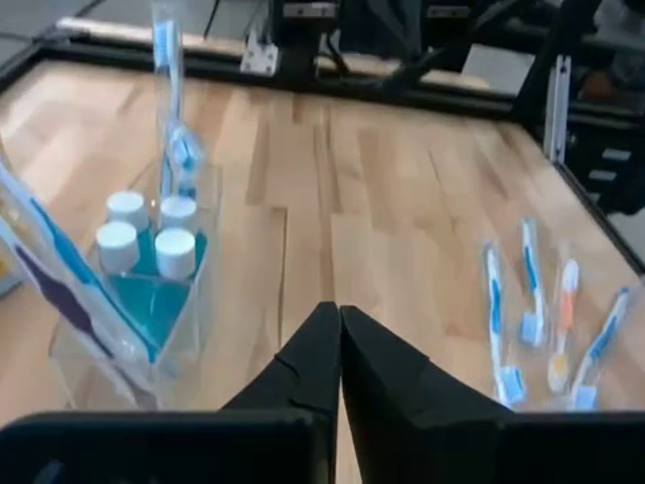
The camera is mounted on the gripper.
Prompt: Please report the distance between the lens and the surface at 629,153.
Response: 0.74 m, roughly.

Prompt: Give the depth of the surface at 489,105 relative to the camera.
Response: Looks like 0.69 m.

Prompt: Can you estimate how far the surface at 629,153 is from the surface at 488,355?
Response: Close to 0.59 m.

